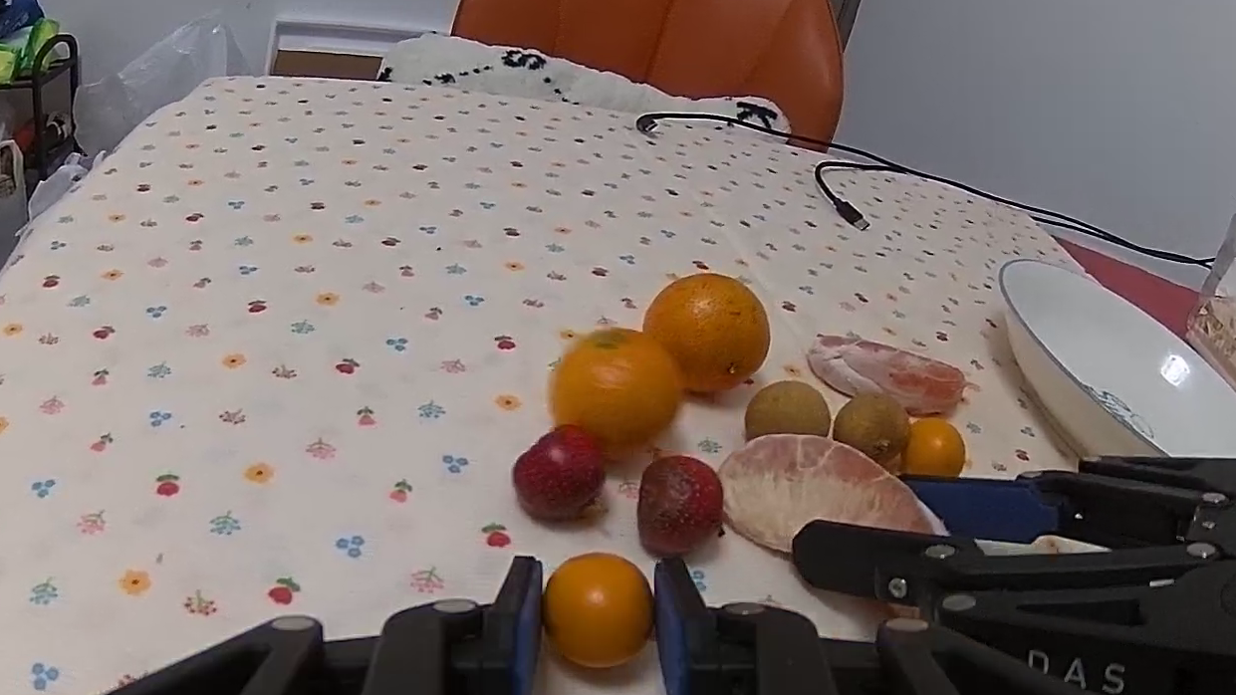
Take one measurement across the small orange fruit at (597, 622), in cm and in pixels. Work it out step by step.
Actual span ~ 2.4 cm
Edges: (597, 553), (597, 667)
Span in pixels = 667 - 553 = 114 px
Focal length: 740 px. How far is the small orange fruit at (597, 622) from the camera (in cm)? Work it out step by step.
Depth = focal length * actual span / span in pixels = 740 * 2.4 / 114 = 15.6 cm
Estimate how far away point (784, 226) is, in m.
0.419
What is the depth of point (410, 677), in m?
0.082
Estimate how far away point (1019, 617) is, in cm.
11.7
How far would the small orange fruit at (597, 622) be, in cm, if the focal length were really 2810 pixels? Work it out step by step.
Depth = focal length * actual span / span in pixels = 2810 * 2.4 / 114 = 59.2 cm
